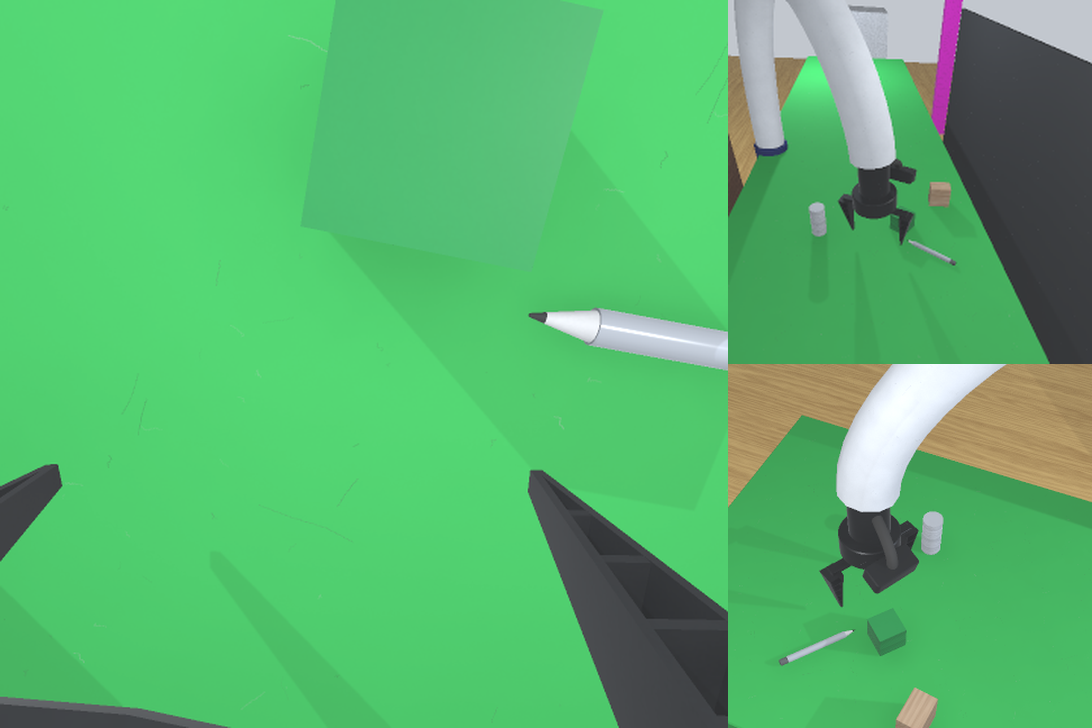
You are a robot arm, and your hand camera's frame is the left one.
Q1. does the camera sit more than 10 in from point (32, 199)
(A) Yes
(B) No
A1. B

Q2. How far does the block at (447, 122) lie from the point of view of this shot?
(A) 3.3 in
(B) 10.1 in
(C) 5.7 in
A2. A

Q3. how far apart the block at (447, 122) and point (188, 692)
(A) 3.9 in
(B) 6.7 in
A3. B

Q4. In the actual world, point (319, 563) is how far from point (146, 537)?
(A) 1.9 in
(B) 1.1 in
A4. A

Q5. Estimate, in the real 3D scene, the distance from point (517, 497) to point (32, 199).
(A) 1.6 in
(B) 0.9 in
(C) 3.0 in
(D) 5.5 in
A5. D

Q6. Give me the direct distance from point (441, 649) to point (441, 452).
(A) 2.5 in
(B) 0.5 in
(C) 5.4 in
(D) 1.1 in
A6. A

